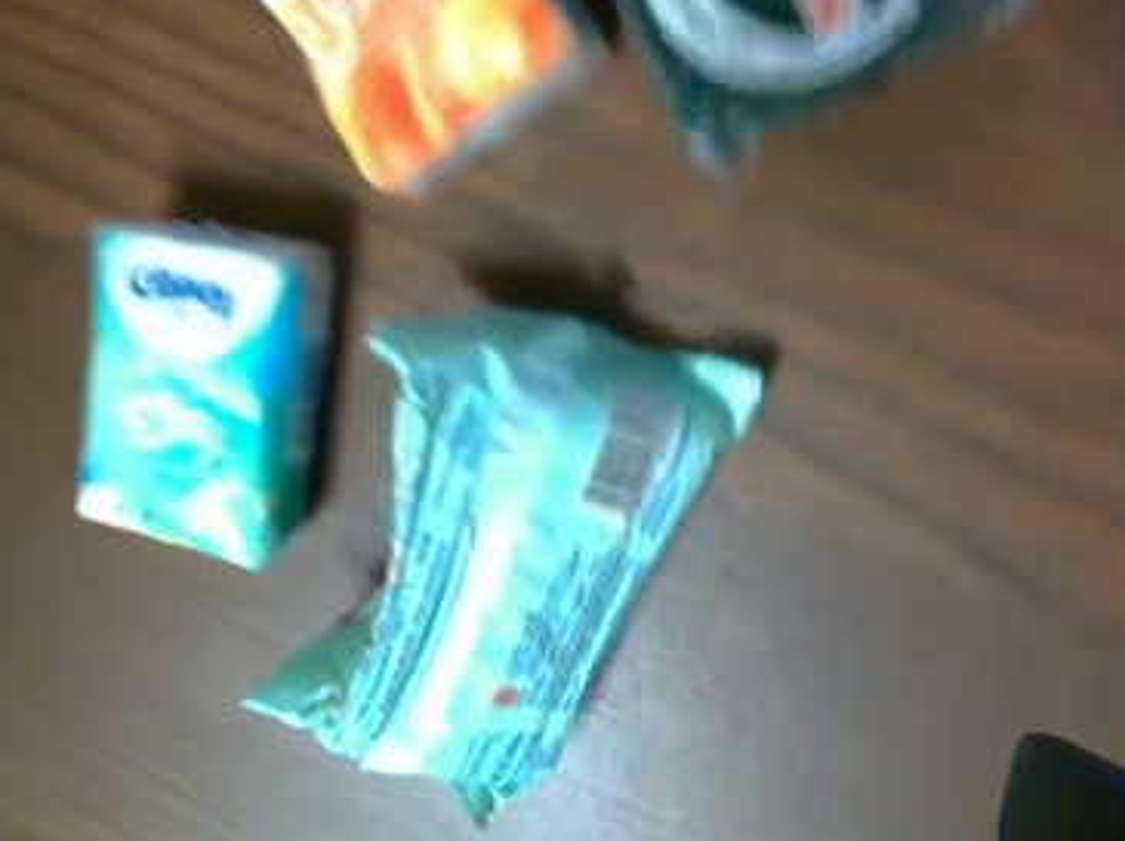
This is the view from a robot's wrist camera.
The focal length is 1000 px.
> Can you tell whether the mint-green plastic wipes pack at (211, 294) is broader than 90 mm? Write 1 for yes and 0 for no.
0
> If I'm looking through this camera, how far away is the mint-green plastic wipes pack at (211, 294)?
About 222 mm from the camera.
